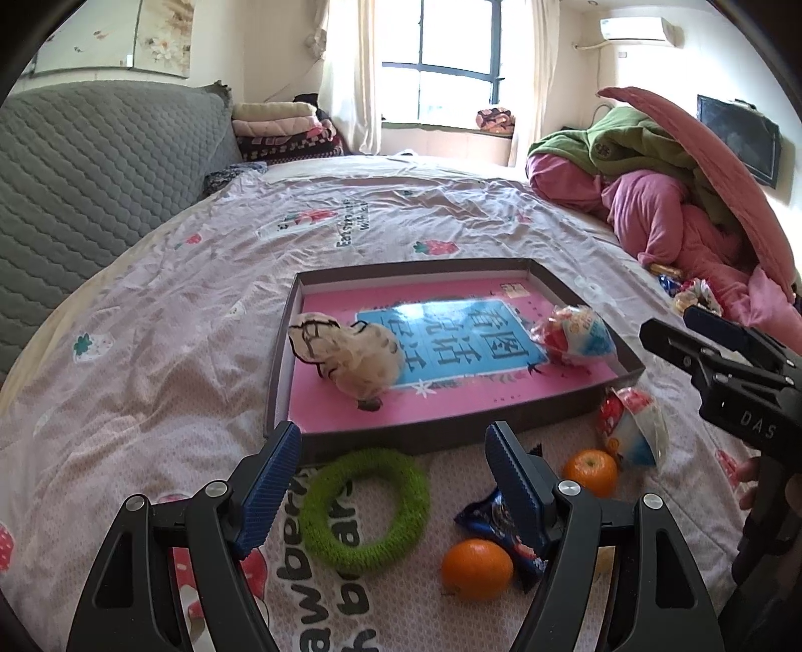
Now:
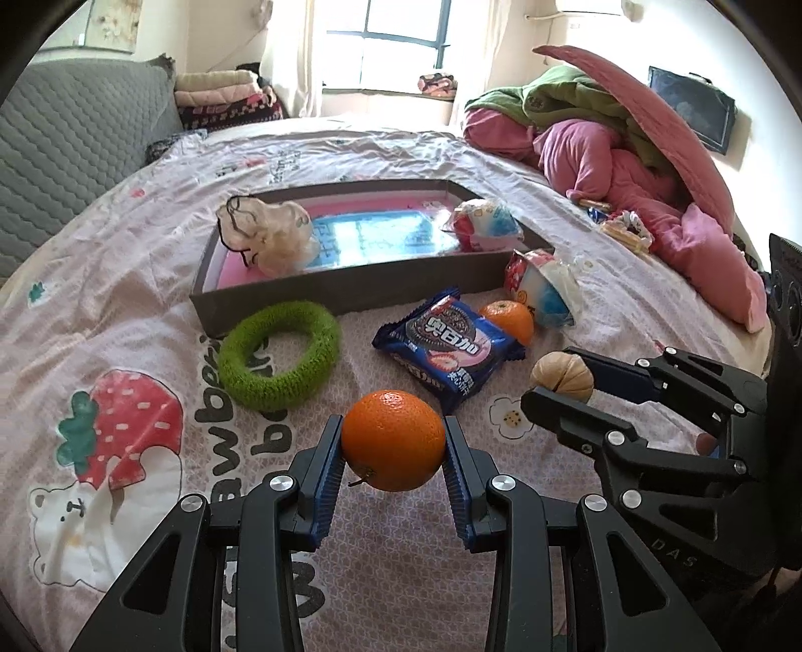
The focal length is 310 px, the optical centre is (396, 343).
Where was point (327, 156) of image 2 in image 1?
[396, 211]
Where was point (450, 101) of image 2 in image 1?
[508, 137]
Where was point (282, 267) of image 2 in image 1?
[365, 389]
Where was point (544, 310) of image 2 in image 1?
[631, 460]
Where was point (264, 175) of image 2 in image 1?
[331, 234]
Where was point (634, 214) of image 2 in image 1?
[705, 284]
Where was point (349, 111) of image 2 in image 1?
[410, 148]
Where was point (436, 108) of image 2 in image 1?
[496, 145]
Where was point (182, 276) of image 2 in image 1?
[246, 371]
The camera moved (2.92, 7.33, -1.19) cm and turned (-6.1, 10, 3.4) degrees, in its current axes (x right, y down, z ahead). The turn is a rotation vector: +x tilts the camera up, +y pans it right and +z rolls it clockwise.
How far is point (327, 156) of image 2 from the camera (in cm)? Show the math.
In image 1: (396, 211)
Lens distortion: too large to triangulate
Depth ≈ 55.5 cm
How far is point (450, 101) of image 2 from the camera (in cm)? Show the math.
In image 1: (508, 137)
Lens distortion: too large to triangulate
Depth ≈ 232.0 cm
